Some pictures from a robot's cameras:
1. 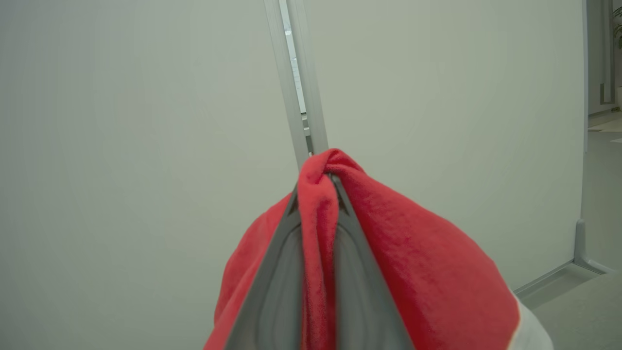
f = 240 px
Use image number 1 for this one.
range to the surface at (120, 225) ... 46.6 centimeters
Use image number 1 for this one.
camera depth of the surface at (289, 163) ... 54.1 centimeters
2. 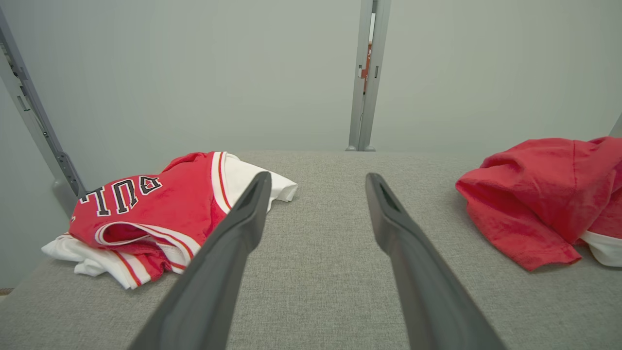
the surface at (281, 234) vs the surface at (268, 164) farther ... the surface at (268, 164)
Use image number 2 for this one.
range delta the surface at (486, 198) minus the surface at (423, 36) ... -39.4 centimeters
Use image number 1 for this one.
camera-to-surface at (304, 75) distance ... 51.7 centimeters
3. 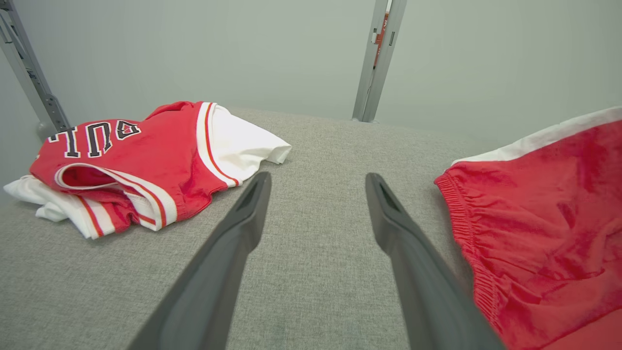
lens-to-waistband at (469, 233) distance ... 20.7 centimeters
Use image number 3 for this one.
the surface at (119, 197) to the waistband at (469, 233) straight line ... 31.4 centimeters
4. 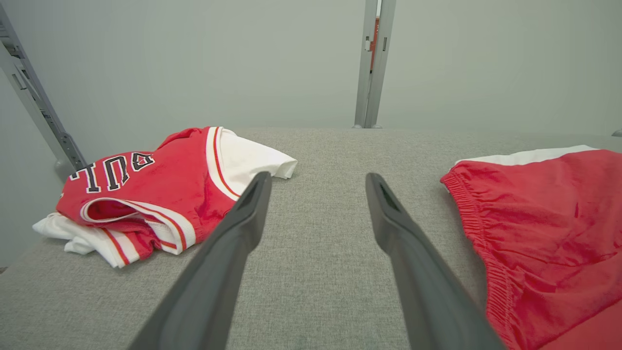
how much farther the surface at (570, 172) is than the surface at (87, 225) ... 6.5 centimeters
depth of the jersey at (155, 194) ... 24.2 centimeters
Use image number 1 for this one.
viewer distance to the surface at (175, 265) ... 50.1 centimeters
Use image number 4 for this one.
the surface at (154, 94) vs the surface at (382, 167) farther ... the surface at (154, 94)
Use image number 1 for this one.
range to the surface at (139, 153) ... 46.2 centimeters
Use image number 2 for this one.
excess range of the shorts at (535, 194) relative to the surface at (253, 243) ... 14.5 centimeters
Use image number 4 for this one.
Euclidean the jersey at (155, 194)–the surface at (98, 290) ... 9.4 centimeters
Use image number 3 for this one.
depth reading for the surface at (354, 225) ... 22.6 centimeters
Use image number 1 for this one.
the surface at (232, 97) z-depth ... 49.3 centimeters
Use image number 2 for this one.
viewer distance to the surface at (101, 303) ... 20.5 centimeters
